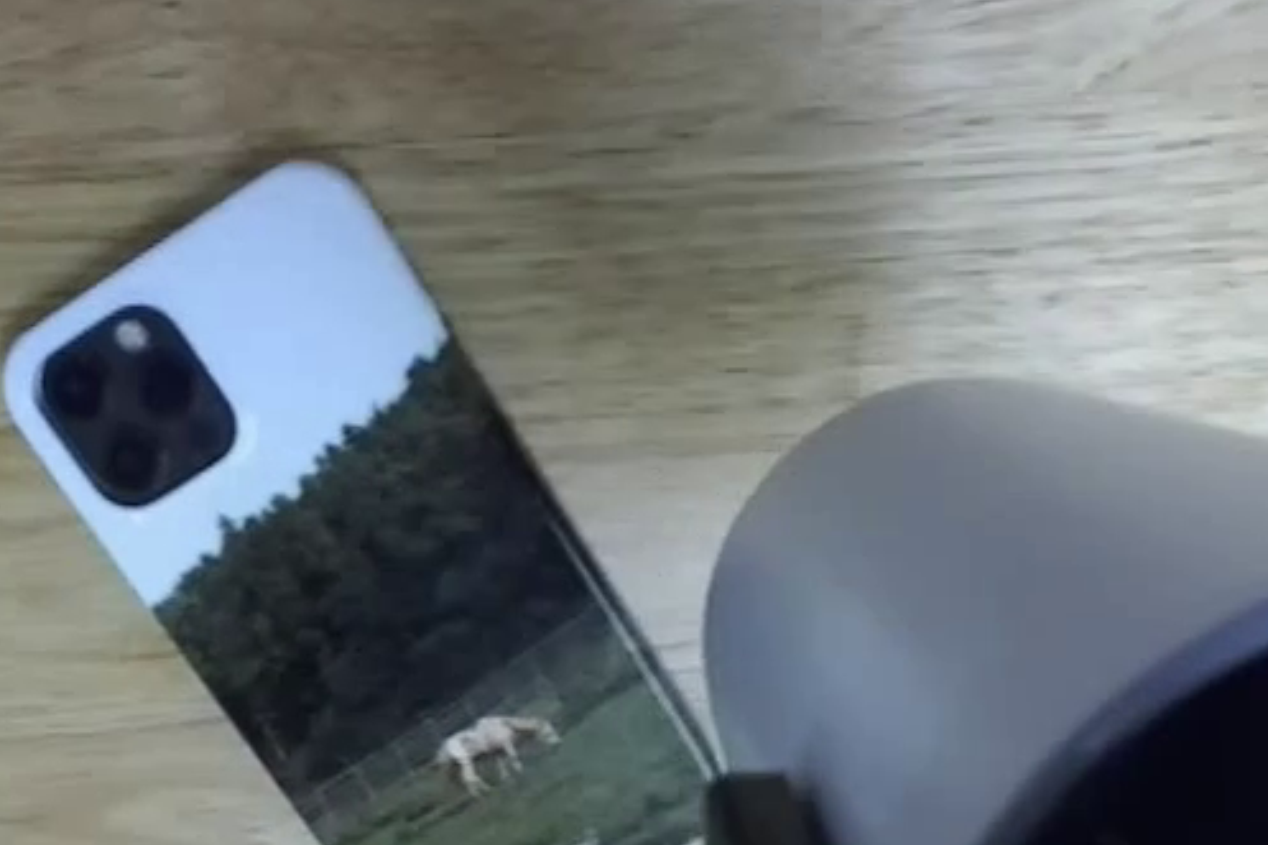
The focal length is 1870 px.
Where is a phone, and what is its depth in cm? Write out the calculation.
Position in the image: (251, 407)
Edge pixels: (208, 686), (535, 468)
Span in pixels = sqrt((535 - 208)^2 + (686 - 468)^2) = 393 px
Real span: about 7.4 cm
Distance = focal length * real span / span in pixels = 1870 * 7.4 / 393 = 35.2 cm
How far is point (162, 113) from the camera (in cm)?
32.4
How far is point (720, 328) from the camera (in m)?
0.34
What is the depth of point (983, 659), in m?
0.15
